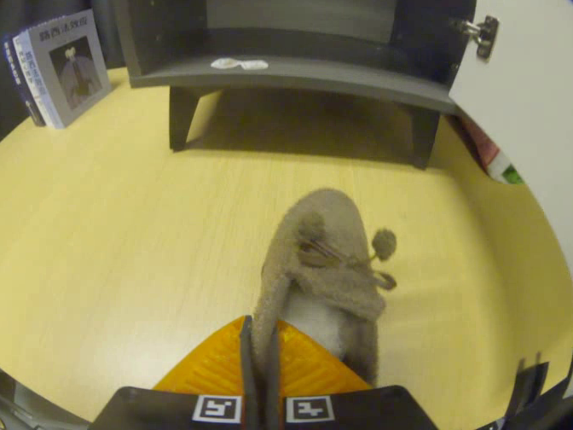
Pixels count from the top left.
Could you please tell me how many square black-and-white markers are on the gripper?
There are two square black-and-white markers on the gripper.
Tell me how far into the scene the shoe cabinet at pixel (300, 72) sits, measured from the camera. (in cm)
approx. 24.4 cm
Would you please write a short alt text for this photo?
A gripper with orange fingers holds a fuzzy brownish-grey slipper in front of a dark open cabinet.
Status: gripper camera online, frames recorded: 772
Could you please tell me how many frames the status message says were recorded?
772 frames
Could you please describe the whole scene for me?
A gripper with orange fingers is holding a fuzzy, brownish-grey slipper with a small decoration over a pale wood-look surface. Behind it stands a dark cabinet on legs with its white door open to the right. Some books stand upright at the upper left.
